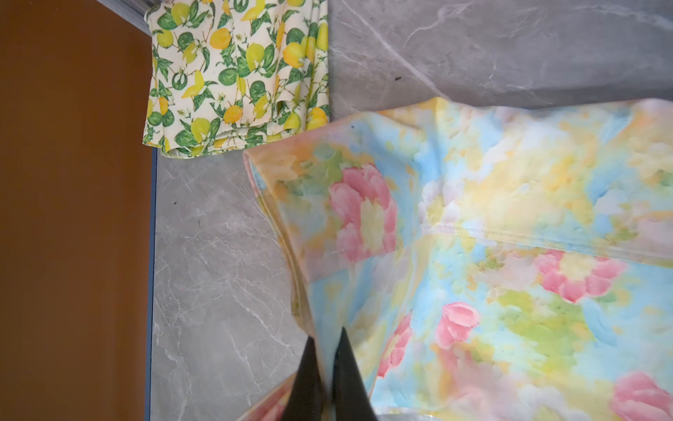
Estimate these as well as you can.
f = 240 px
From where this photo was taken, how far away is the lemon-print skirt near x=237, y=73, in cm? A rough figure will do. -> 25
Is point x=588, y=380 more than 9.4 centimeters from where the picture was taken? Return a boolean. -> true
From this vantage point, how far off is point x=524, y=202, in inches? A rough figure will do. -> 7
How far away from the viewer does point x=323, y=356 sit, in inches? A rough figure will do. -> 3
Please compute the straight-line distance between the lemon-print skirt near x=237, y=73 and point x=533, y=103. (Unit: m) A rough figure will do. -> 0.27
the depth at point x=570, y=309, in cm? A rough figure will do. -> 16
